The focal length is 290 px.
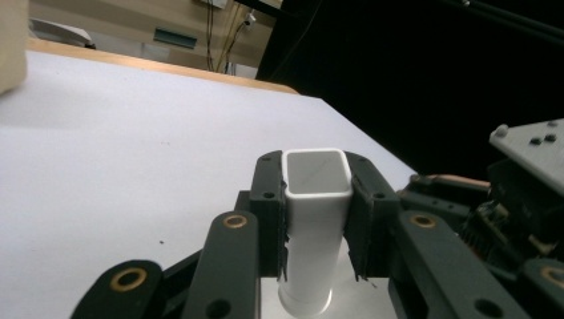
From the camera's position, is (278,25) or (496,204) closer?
(496,204)

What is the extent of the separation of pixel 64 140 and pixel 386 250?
251 millimetres

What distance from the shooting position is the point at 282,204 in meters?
0.081

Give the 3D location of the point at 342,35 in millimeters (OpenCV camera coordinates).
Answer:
(330, -666, 1543)

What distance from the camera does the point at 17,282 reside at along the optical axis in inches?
5.41

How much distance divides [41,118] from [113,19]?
126.0 cm

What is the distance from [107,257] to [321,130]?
1.266 ft

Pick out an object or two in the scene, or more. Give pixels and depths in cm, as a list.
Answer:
- tube [318, 200]: 8.8 cm

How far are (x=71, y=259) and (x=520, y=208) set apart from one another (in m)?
0.252

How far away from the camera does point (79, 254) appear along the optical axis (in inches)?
6.27

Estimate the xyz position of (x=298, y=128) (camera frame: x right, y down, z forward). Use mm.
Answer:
(28, -49, 462)

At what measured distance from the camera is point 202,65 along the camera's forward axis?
64.93 inches

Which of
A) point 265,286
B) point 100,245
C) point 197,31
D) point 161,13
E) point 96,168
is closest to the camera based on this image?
point 100,245

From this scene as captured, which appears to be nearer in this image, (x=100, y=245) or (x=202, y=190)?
(x=100, y=245)

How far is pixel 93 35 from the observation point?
1691mm

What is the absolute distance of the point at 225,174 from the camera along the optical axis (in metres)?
0.278

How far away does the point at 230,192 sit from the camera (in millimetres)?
260

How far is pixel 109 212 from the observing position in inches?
7.48
